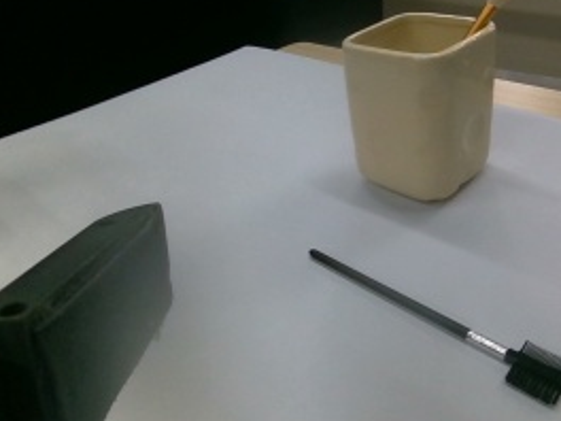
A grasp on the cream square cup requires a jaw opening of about 3.8 inches.
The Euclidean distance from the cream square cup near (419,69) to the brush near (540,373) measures 6.7 inches.
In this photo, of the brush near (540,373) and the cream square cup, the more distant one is the cream square cup.
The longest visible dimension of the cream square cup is 5.4 inches.
